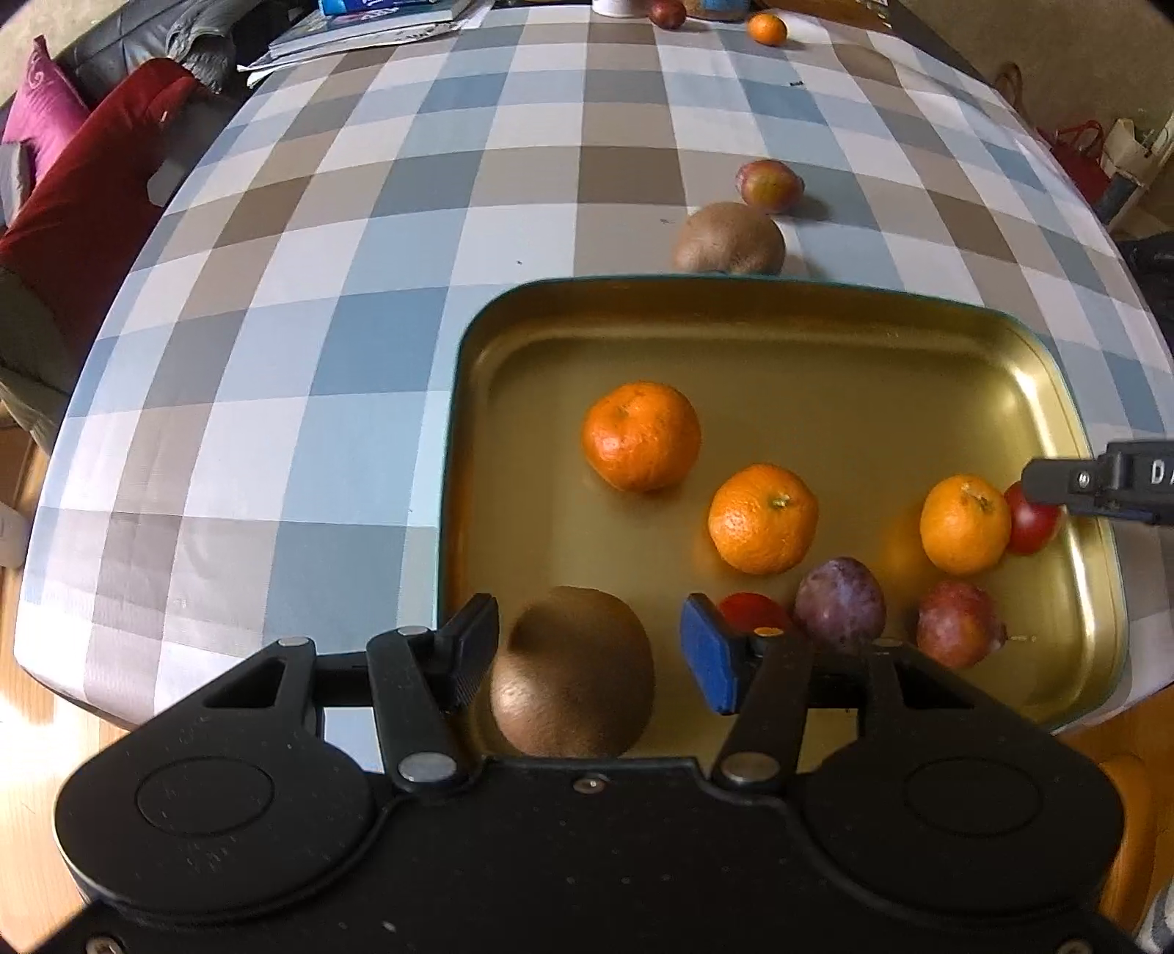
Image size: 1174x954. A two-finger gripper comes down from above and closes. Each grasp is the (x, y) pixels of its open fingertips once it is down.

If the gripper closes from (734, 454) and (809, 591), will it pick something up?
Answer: Yes

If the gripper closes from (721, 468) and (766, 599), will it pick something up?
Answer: Yes

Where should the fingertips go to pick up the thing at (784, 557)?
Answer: [[743, 625], [765, 442]]

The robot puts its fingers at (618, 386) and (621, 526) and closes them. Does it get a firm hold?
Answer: Yes

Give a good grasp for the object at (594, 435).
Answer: [[629, 363], [656, 556]]

